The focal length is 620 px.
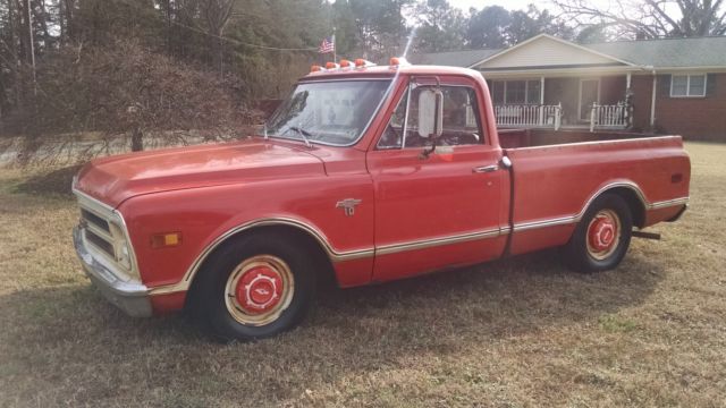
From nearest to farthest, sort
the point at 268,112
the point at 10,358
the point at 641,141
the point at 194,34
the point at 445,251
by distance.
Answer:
the point at 10,358 < the point at 445,251 < the point at 641,141 < the point at 268,112 < the point at 194,34

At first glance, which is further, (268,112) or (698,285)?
(268,112)

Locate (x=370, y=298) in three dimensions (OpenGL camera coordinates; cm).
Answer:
(6, -77, -501)

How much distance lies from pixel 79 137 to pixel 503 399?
9222 mm

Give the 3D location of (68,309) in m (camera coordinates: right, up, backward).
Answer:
(-2.23, -0.80, -4.67)

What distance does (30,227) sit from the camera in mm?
7527

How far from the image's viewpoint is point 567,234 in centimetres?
543

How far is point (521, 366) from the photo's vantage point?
3.86 metres

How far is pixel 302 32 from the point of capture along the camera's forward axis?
42125 millimetres

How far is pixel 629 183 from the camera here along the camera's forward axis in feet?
18.6

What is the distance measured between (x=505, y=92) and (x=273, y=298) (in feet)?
89.6

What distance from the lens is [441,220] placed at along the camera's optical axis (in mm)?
4582

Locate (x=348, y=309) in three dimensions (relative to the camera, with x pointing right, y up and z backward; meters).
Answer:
(-0.11, -0.82, -4.76)

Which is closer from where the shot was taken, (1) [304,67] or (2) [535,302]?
(2) [535,302]

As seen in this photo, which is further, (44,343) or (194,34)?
(194,34)

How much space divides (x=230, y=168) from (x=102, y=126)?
23.3 ft

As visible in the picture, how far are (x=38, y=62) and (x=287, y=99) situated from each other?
349 inches

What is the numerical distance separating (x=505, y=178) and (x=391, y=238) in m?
1.15

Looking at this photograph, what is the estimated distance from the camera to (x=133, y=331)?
427cm

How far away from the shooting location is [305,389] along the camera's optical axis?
3545mm

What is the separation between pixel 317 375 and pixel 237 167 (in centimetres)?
141

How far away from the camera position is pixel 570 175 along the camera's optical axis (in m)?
5.27

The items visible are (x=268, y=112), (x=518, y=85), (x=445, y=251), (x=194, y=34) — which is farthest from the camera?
(x=194, y=34)
